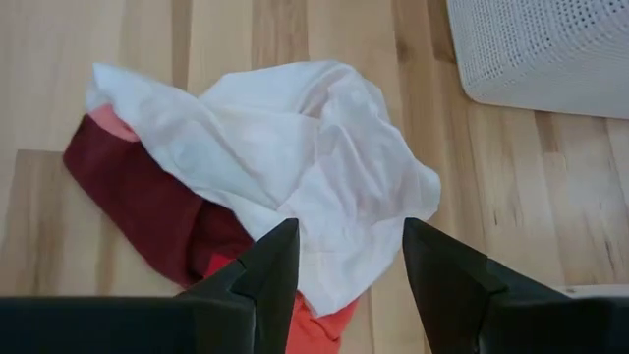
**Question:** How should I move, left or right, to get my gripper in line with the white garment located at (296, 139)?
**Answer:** From what I can see, left.

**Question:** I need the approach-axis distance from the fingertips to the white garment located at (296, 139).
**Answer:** Approximately 124 millimeters.

